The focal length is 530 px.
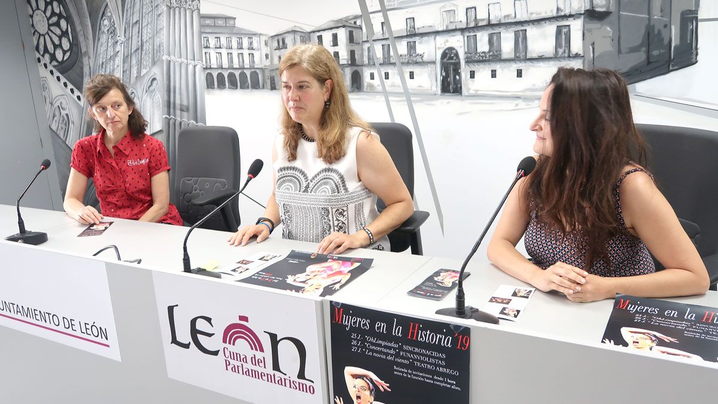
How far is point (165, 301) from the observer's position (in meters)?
1.08

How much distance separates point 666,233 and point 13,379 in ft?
6.00

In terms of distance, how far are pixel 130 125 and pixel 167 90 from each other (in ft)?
4.86

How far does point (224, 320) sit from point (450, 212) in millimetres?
2197

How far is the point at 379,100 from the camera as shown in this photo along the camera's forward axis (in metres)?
3.09

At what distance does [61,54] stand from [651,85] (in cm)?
416

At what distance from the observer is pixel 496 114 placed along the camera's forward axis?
9.04 ft

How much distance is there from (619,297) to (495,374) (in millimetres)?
511

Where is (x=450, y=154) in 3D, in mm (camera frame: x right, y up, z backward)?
(517, 266, -2955)

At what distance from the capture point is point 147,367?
3.89 ft

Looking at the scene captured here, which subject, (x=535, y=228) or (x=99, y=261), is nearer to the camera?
(x=99, y=261)

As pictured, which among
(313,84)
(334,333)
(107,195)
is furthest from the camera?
(107,195)

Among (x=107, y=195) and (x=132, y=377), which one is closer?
(x=132, y=377)

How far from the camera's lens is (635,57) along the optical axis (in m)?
2.40

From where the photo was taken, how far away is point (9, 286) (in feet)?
4.51

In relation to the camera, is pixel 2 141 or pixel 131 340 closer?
pixel 131 340

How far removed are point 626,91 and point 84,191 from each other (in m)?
2.19

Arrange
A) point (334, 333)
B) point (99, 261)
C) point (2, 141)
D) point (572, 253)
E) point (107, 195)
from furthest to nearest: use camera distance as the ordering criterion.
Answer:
point (2, 141)
point (107, 195)
point (572, 253)
point (99, 261)
point (334, 333)

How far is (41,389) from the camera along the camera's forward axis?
1.49 metres

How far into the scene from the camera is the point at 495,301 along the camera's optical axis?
1210 millimetres

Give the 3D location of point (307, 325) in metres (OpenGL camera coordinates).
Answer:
(-0.09, -0.22, -0.93)

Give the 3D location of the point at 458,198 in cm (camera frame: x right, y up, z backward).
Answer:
(57, 2, -302)

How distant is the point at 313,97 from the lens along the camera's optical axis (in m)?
1.77
